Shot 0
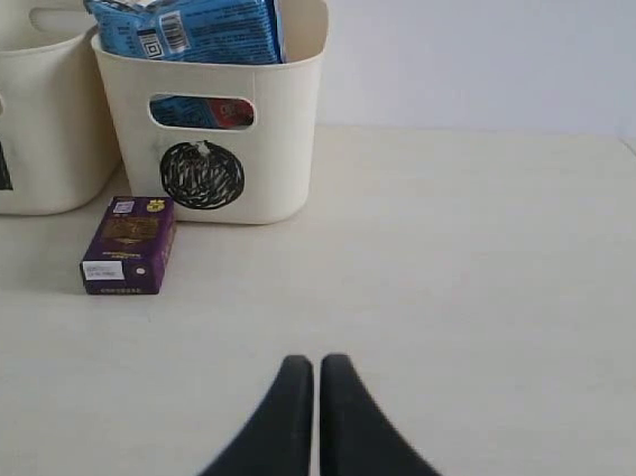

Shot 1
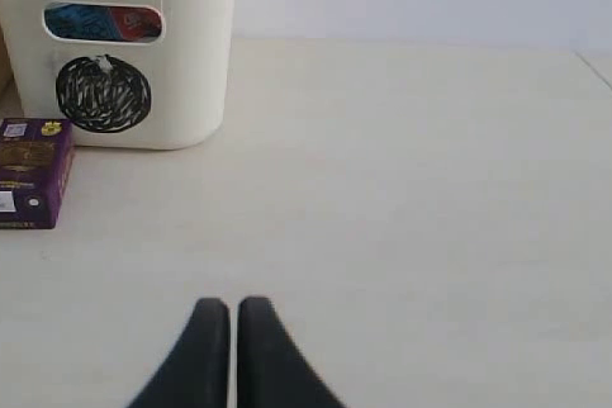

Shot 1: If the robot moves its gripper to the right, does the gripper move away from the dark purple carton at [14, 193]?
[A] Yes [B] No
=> [A] Yes
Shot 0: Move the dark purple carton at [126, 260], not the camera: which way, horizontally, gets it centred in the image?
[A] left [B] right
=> [B] right
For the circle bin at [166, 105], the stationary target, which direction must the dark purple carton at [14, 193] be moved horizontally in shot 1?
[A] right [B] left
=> [A] right
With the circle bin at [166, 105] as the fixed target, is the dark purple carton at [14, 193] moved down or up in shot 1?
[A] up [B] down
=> [A] up
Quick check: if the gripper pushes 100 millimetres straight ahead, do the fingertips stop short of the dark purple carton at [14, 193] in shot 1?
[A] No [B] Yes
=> [B] Yes
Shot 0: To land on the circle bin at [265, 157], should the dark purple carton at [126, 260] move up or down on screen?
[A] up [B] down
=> [A] up
